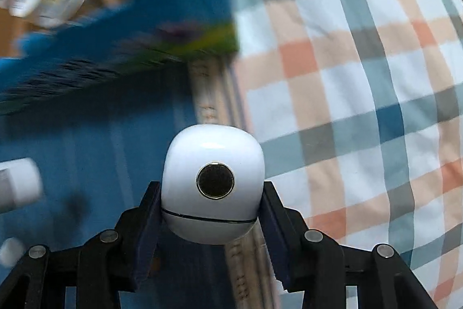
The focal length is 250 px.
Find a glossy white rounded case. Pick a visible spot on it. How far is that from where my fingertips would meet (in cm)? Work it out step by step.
Where the fingertips would meet: at (213, 191), depth ≈ 12.9 cm
Glossy white rounded case: at (214, 183), depth ≈ 10.3 cm
Ahead = object depth − fingertip depth = 10.3 − 12.9 = -2.6 cm
Right of the fingertips ≈ 0.0 cm
Down from the fingertips ≈ -1.1 cm
Distance = √(ahead² + right² + down²) = √((-2.6)² + 0.0² + (-1.1)²) = 2.8 cm
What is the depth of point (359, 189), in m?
0.15
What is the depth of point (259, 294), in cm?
16.6
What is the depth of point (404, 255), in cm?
14.2
